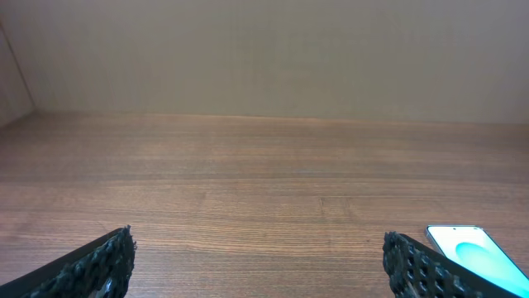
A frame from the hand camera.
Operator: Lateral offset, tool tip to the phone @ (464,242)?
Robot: Compared with the fingertips, the phone @ (464,242) sits off to the side by 230 millimeters to the right.
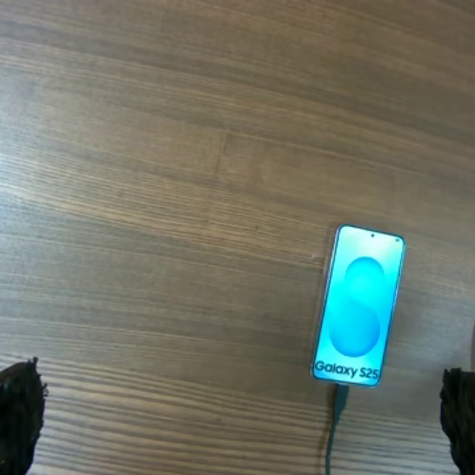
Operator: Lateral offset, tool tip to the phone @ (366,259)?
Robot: Compared with the fingertips, the phone @ (366,259) sits off to the side by 108 millimeters to the right.
